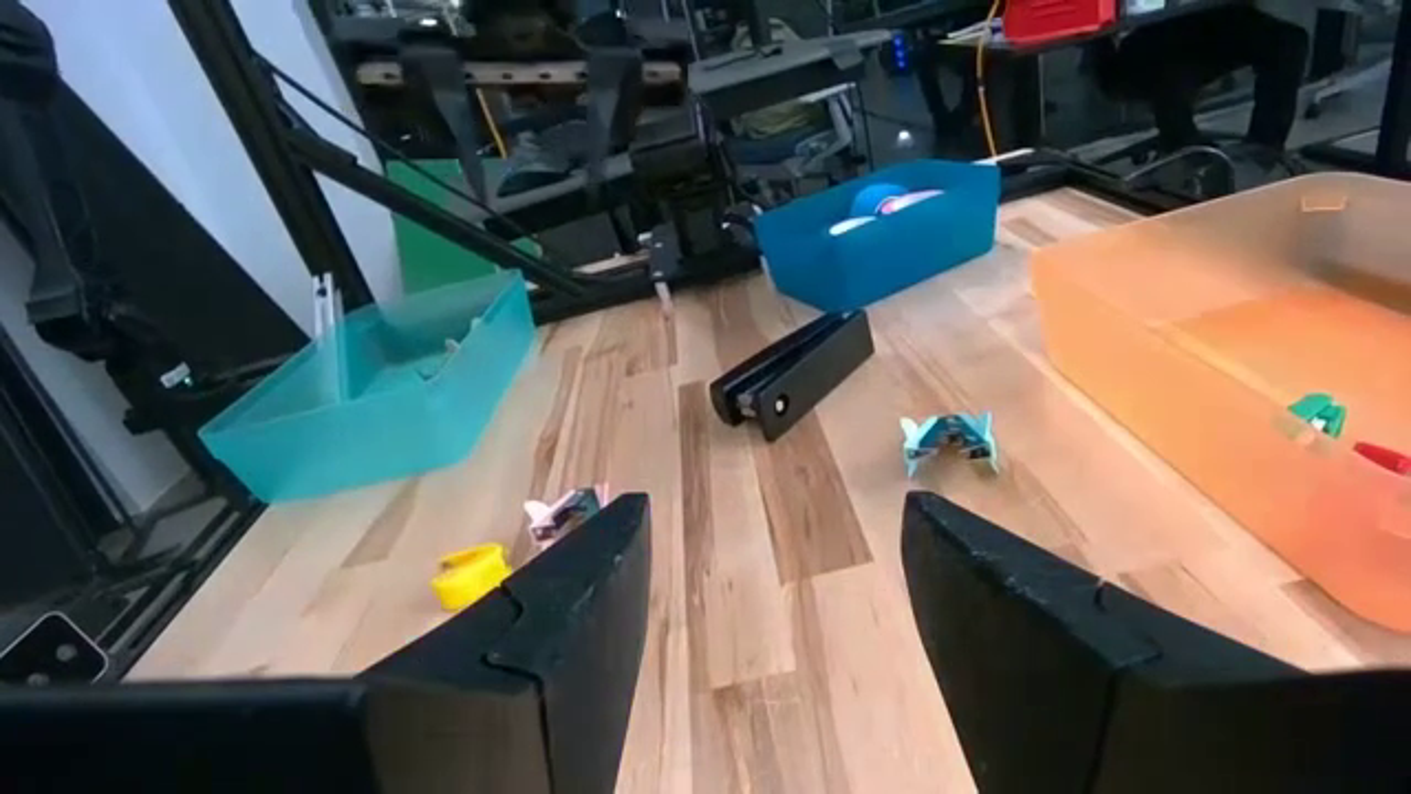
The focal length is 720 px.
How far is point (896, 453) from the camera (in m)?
0.391
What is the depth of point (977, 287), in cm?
55.6
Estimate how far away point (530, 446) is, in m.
0.507
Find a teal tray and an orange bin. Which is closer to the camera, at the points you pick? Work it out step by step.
Teal tray: pixel (369, 411), depth ≈ 48.4 cm
Orange bin: pixel (1222, 309), depth ≈ 43.4 cm
Comparison: 43.4 < 48.4
Closer: orange bin
